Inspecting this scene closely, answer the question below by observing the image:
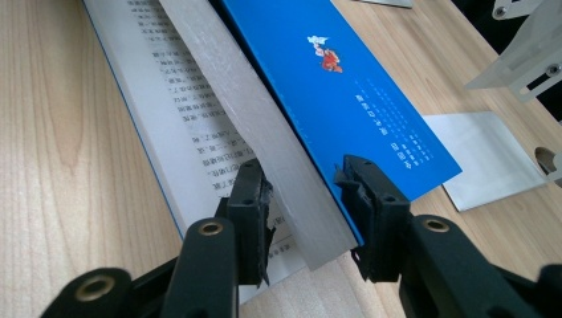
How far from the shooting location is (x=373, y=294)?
0.153 meters

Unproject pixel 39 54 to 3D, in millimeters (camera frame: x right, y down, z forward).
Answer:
(-130, -56, 154)

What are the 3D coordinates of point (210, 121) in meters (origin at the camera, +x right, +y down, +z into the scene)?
(-0.040, -0.021, 0.164)

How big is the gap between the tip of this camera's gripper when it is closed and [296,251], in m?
0.053

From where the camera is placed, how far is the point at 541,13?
19.5 cm

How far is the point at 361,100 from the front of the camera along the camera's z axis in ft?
0.585

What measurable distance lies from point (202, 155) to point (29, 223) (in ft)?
0.248

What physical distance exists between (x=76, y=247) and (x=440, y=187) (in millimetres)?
225

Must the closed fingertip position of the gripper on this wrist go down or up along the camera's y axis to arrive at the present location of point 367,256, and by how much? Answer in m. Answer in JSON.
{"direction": "down", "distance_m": 0.020}

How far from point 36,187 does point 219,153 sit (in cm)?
8.1

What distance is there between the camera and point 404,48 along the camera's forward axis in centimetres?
29.8

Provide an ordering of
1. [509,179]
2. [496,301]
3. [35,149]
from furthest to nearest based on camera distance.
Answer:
1. [509,179]
2. [35,149]
3. [496,301]

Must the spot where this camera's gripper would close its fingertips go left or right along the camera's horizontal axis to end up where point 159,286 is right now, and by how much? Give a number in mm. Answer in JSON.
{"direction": "left", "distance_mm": 35}

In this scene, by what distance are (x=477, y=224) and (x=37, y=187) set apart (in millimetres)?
265

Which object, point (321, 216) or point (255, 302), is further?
point (255, 302)

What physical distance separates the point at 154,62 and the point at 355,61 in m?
0.131

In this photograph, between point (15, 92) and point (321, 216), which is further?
point (15, 92)

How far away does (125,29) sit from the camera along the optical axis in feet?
0.576

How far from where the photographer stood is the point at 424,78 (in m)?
0.282

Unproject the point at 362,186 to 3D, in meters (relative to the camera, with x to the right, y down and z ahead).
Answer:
(0.025, 0.008, 0.086)

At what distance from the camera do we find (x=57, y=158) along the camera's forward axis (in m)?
0.132

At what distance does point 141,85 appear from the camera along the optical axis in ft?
0.527

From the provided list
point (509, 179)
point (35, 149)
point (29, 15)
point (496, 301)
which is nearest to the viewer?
point (496, 301)

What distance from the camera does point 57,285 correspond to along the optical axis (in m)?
0.110

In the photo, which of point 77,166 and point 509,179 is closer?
point 77,166

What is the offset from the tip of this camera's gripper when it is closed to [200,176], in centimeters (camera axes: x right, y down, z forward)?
(-5.0, 0.3, 3.5)

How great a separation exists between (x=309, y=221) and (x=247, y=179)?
0.023m
